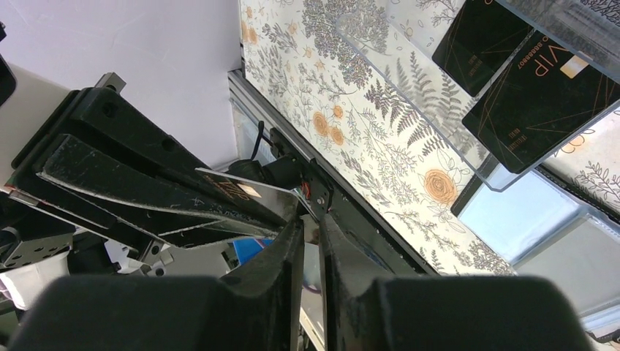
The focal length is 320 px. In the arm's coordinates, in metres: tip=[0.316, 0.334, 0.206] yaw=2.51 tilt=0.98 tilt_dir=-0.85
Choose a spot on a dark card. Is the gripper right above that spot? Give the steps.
Dark card: pixel (550, 93)
Going straight down, the gripper lands at: (499, 122)
Error right in the image ≈ 0.020 m
Error up in the image ≈ 0.030 m
Image right, in the arm's axes = (cos(yaw), sin(yaw)) = (cos(2.51), sin(2.51)) = (-0.807, 0.590)
Image up, in the arm's axes = (-sin(yaw), cos(yaw)) = (-0.590, -0.807)
Move = error right × image right + error up × image up = 0.020 × (-0.807, 0.590) + 0.030 × (-0.590, -0.807) = (-0.034, -0.012) m
Target = tip + move = (0.316, 0.334) + (-0.034, -0.012) = (0.282, 0.322) m
Distance to move = √((-0.034)² + (-0.012)²) = 0.036 m
Lined up (within 0.02 m)? 0.036 ≥ 0.02, so no
